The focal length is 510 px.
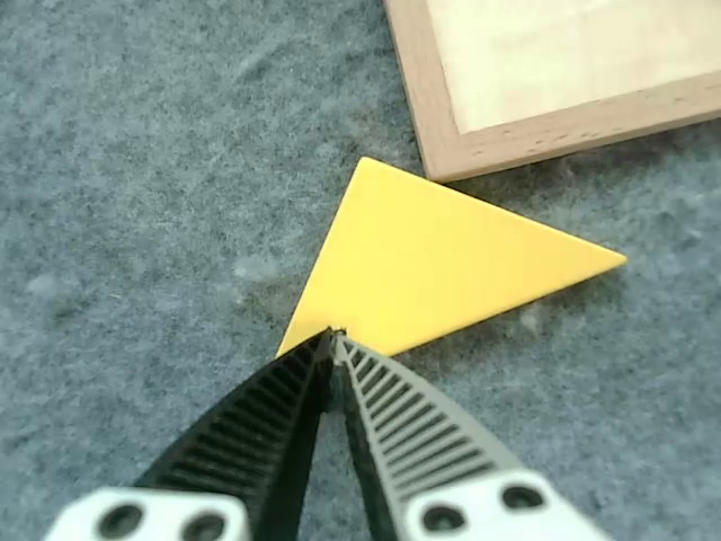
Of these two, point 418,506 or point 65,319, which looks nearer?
point 418,506

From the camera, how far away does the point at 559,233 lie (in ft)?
0.378

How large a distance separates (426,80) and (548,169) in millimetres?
38

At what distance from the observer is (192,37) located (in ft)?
0.462

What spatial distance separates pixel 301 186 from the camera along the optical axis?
0.444 ft

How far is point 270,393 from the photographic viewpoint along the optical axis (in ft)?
0.339

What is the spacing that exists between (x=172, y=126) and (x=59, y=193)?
0.038m

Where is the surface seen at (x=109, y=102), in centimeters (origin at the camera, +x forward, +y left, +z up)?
(14.3, 7.0, 4.7)

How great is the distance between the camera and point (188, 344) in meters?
0.137

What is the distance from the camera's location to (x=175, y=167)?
140 millimetres

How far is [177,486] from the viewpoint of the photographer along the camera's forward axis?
0.267ft

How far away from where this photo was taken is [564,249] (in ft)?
0.377

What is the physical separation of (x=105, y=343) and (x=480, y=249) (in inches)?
4.04

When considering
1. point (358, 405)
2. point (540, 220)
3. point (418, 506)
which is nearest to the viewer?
point (418, 506)

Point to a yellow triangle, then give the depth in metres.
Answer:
[434, 271], 0.119 metres

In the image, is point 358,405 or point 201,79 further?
point 201,79

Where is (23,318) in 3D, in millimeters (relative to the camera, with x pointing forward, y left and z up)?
(142, 94, -13)

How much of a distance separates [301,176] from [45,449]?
102 millimetres
